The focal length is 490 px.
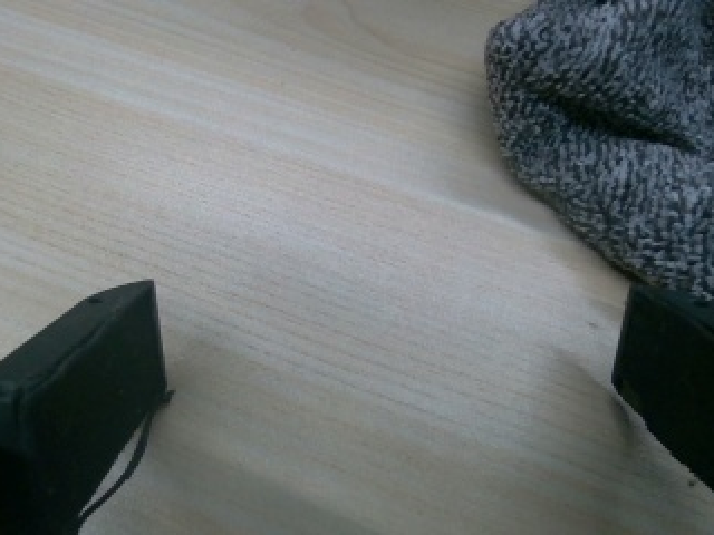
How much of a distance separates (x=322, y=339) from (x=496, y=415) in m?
0.038

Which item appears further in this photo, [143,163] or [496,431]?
[143,163]

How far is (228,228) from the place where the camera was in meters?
0.114

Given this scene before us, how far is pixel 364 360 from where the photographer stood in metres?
0.101

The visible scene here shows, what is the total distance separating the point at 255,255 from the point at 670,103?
95 millimetres

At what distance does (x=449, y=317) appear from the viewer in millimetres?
106

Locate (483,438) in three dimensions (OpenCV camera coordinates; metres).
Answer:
(0.024, 0.033, 0.094)

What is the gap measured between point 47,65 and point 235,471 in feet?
0.415

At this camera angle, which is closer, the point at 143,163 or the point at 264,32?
the point at 143,163

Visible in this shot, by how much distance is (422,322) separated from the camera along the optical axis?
0.105 meters

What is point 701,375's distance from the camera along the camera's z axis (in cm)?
6.8

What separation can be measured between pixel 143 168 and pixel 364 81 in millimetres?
65

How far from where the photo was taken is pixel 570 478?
0.300 feet

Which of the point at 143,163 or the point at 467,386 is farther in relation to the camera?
the point at 143,163

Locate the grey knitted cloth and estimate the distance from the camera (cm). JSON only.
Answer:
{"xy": [677, 134], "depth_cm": 10.5}

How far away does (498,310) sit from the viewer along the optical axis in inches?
4.21

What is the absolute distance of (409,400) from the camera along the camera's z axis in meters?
0.097

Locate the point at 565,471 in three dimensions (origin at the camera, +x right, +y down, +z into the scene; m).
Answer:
(0.039, 0.039, 0.092)
